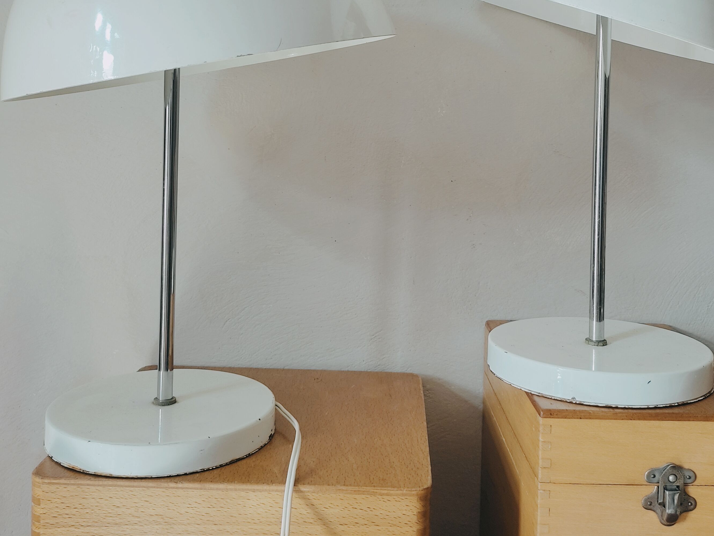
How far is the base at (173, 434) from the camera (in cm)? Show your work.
Opposite edges: (45, 422), (274, 422)
True span ~ 18.8 cm
Span in pixels = 274 - 45 = 229 px
Focal length ~ 810 px
Depth = focal length * true span / span in pixels = 810 * 18.8 / 229 = 66.5 cm
